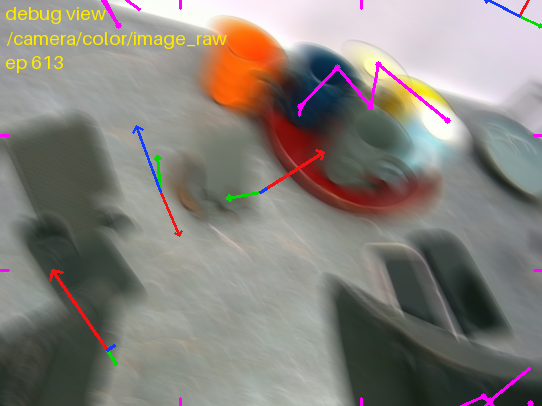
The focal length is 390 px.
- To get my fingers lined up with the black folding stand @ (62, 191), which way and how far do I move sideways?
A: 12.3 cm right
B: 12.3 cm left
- B: 12.3 cm left
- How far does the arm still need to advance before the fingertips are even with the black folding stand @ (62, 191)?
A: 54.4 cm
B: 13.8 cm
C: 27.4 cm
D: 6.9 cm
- B: 13.8 cm
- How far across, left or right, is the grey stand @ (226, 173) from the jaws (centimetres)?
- 0.2 cm right
